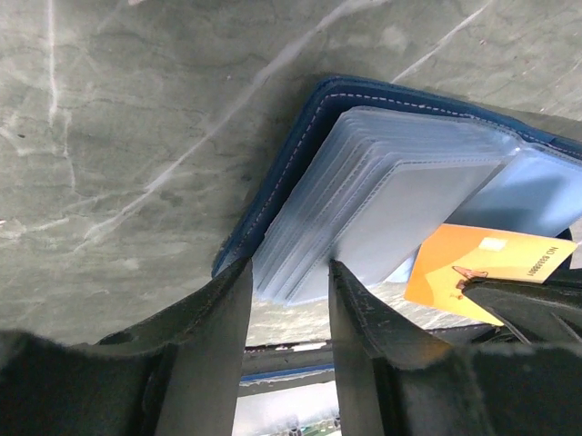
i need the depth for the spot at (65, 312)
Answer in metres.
around 0.167 metres
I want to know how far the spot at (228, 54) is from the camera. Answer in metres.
around 0.090 metres
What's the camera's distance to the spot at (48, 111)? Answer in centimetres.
around 9.0 centimetres
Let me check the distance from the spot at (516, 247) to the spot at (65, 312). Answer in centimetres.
around 18.9 centimetres
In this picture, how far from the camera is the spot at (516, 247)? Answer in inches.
around 6.1 inches
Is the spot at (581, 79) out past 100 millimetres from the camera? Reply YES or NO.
YES
